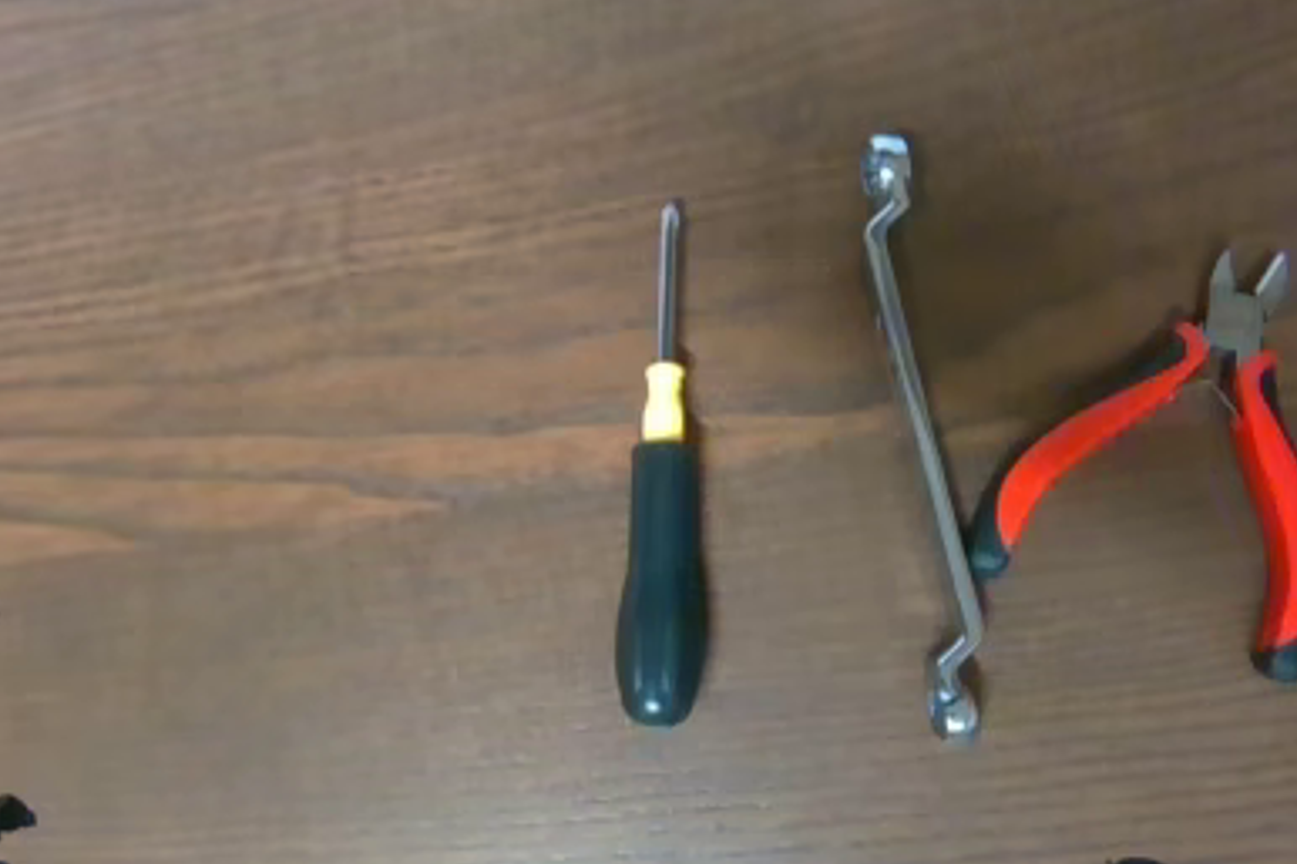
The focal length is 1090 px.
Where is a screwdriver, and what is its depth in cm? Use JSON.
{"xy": [666, 576], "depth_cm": 29.1}
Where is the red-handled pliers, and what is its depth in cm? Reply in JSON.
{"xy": [1218, 341], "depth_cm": 27.0}
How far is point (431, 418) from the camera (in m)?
0.330
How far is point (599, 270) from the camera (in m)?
0.324
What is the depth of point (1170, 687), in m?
0.270
